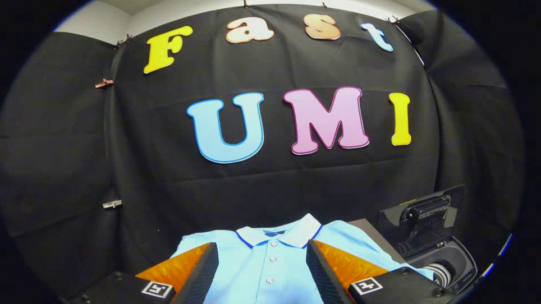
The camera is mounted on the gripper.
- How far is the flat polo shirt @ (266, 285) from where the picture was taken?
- Roughly 17.6 centimeters.
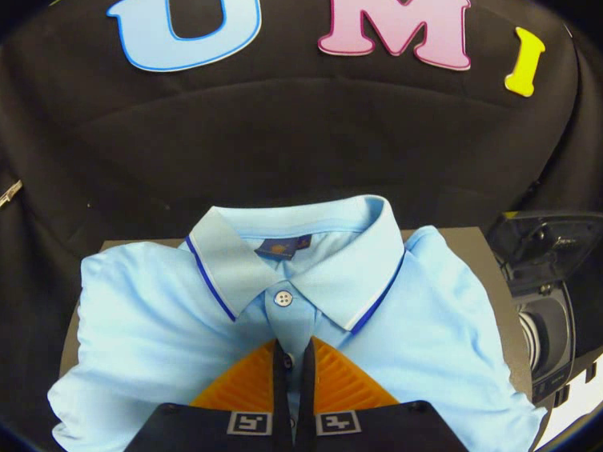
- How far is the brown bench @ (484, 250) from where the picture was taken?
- Roughly 20.4 centimeters.
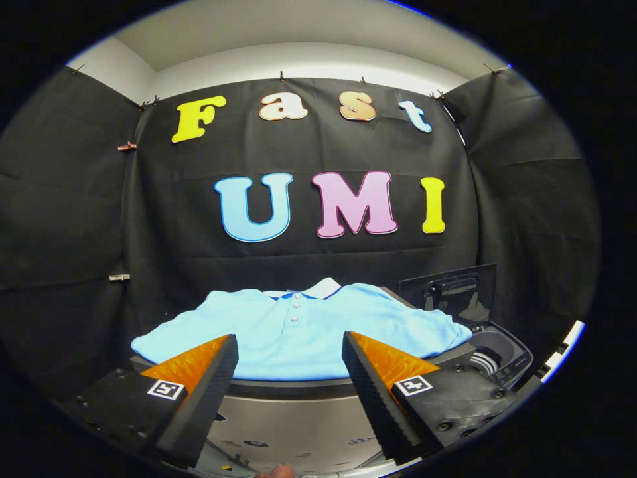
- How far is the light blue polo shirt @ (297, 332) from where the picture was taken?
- Roughly 26.2 centimeters.
